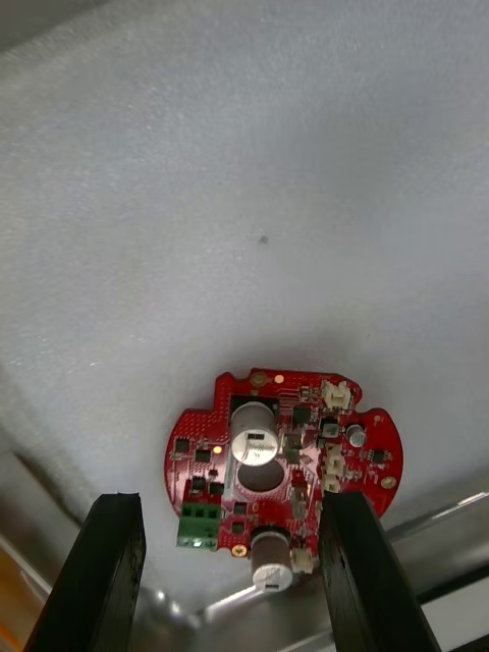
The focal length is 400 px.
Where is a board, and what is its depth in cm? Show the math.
Pixel: (286, 464)
Endpoints: (200, 548), (358, 386)
Size in pixels = √((358 − 200)² + (548 − 386)²) = 226 px
Real size ≈ 8.5 cm
Depth = focal length × real size / size in pixels = 400 × 8.5 / 226 = 15.0 cm
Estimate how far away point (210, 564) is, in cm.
17.7
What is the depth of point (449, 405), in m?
0.16
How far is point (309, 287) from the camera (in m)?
0.14
